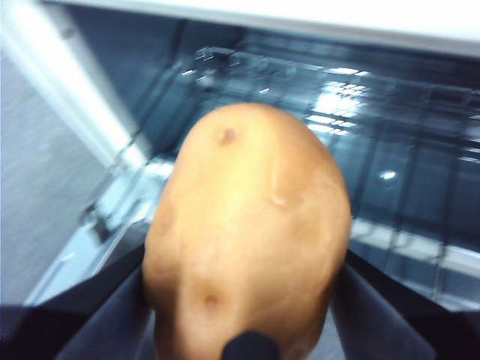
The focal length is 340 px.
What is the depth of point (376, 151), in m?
0.274
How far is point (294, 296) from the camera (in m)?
0.081
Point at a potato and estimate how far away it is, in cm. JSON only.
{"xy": [247, 232], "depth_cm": 7.8}
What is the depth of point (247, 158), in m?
0.085
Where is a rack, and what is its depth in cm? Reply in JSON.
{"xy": [405, 113], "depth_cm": 26.7}
